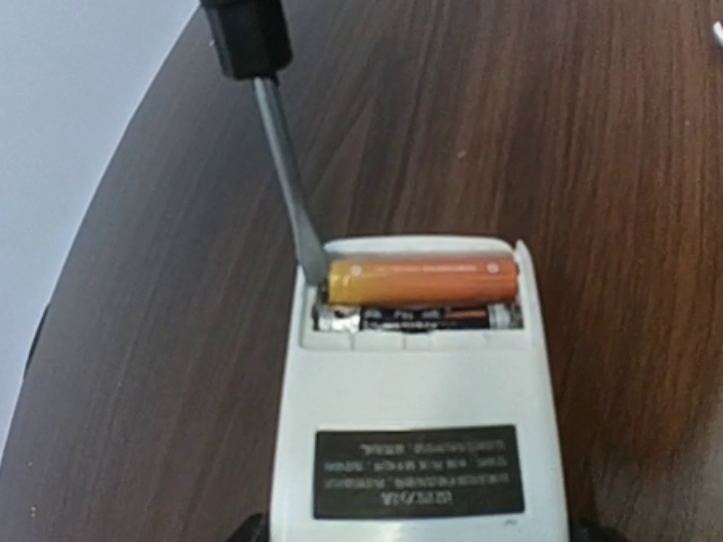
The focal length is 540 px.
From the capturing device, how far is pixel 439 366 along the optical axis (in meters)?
0.102

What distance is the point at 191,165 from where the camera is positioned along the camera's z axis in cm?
33.3

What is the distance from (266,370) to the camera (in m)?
0.188

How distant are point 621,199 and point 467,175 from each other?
5.1 cm

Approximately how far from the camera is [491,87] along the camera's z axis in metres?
0.167

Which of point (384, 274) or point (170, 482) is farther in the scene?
point (170, 482)

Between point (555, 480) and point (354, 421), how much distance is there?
3.8cm

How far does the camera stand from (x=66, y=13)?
1.720 feet

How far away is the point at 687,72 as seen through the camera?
0.385 feet

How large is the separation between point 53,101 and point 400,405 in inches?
23.50

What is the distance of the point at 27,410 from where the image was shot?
42.3cm

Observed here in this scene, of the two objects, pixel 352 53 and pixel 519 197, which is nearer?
pixel 519 197

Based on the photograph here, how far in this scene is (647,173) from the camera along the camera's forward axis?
116 mm

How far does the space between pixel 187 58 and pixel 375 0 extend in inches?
12.08

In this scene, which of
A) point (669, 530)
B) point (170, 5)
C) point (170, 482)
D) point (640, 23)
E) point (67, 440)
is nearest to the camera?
point (669, 530)

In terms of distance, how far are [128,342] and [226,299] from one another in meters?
0.104

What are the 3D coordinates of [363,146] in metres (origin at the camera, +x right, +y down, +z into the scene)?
(0.001, -0.048, 0.203)

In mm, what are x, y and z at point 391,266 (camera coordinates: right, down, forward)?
(7, -1, 118)

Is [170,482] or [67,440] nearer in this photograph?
[170,482]

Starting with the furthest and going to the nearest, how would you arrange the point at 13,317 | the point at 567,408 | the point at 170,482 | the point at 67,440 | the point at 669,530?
the point at 13,317 > the point at 67,440 > the point at 170,482 > the point at 567,408 > the point at 669,530

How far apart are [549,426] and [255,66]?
83 mm

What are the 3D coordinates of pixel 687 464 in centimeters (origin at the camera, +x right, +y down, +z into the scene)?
(6.2, 3.8, 8.5)

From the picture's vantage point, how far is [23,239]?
508mm
